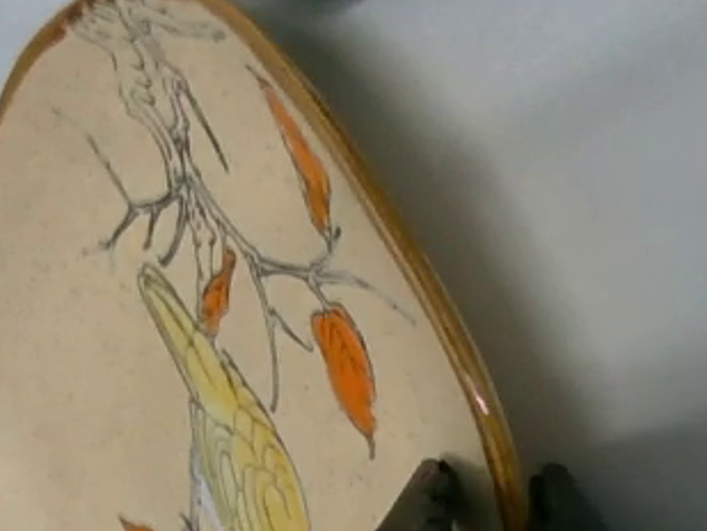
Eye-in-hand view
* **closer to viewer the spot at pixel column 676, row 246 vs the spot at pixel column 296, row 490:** spot at pixel column 676, row 246
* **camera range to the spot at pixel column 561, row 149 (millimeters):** 134
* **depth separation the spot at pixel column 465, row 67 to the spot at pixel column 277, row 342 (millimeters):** 33
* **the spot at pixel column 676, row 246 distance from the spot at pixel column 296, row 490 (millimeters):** 95
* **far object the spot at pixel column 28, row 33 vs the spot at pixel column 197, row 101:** spot at pixel column 28, row 33
